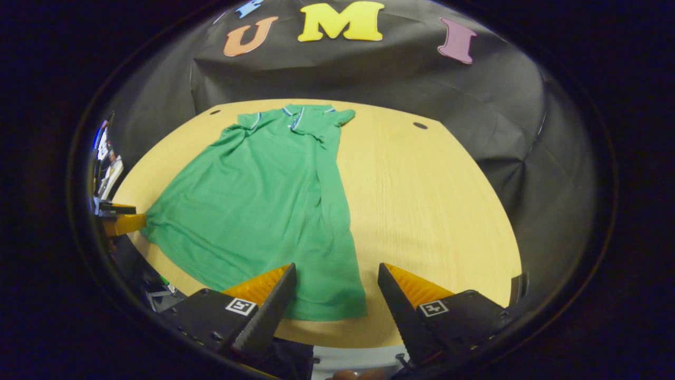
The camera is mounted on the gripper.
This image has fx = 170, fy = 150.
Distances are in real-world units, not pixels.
measured distance pixel (363, 312) to pixel (431, 258): 11.4cm
pixel (468, 146) or pixel (363, 312) nearer camera: pixel (363, 312)
measured depth of pixel (431, 258): 18.1cm
distance camera to pixel (212, 174): 24.4cm
